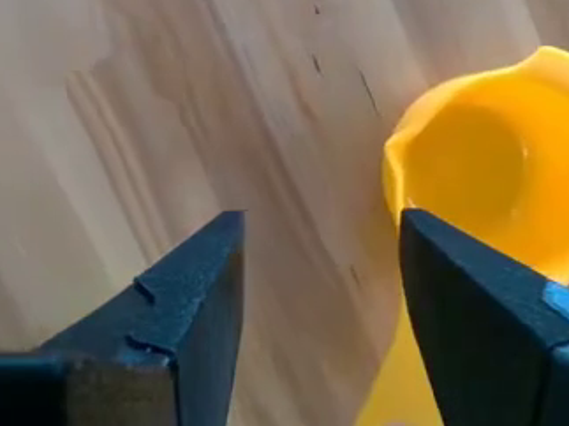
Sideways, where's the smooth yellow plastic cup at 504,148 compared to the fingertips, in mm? right: 72 millimeters
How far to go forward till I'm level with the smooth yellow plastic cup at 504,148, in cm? 9.6 centimeters
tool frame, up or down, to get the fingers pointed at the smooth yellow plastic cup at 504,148 down
